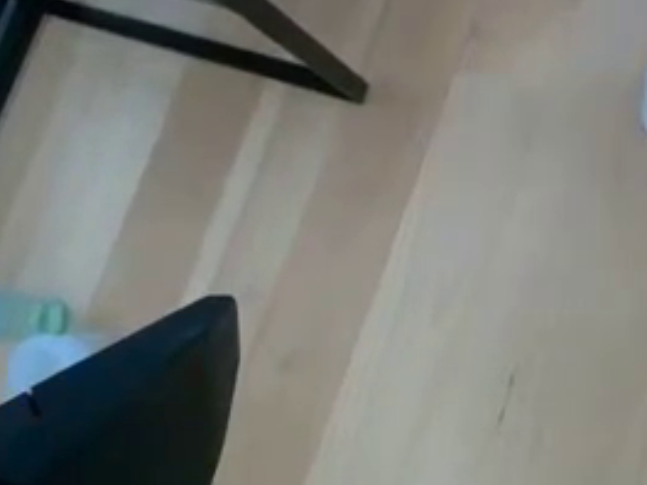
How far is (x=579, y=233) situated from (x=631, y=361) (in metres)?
0.061

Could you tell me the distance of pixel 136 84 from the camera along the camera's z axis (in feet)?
1.445

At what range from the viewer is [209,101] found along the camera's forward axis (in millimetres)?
424

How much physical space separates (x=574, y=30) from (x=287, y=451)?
24.3 cm

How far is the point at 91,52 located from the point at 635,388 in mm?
336

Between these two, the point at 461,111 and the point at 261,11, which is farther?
the point at 461,111

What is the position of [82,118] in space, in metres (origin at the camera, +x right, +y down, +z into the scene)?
(-0.131, -0.068, 0.448)

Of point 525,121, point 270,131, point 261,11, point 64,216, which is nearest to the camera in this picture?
point 261,11

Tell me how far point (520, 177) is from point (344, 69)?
96 mm

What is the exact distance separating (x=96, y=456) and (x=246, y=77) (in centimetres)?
36.2

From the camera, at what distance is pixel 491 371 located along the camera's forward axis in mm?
356

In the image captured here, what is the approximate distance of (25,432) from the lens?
0.238 ft

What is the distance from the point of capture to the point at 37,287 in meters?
0.440

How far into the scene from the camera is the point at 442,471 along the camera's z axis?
1.170 ft

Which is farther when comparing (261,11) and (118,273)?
(118,273)

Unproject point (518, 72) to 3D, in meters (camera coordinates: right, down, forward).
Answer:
(0.095, -0.082, 0.373)

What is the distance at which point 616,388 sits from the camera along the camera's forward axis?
0.337 metres

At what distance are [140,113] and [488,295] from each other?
21.1cm

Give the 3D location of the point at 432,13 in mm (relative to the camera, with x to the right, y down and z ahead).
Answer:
(55, -115, 391)

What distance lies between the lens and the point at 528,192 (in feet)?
1.190

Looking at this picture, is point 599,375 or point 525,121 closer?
point 599,375

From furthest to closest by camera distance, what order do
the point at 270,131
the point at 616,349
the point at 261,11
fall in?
the point at 270,131 → the point at 616,349 → the point at 261,11

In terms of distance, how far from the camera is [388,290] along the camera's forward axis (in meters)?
0.377
